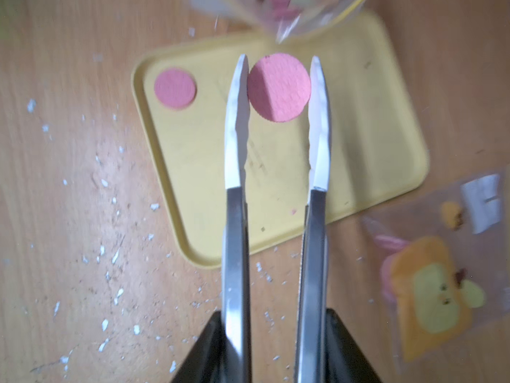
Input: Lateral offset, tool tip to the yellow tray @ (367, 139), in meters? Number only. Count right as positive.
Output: +0.122
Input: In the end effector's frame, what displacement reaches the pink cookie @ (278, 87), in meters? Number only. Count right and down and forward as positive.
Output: (+0.005, -0.073, +0.072)
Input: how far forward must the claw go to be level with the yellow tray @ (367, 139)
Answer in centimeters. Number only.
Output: 23.3
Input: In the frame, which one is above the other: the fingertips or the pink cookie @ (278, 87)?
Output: the pink cookie @ (278, 87)
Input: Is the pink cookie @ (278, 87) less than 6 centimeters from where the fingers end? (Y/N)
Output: N
